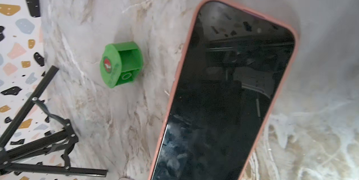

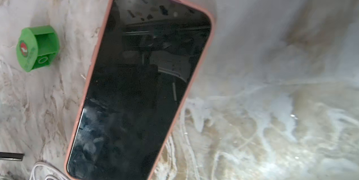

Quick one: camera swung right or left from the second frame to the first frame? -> left
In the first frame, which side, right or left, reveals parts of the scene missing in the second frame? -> left
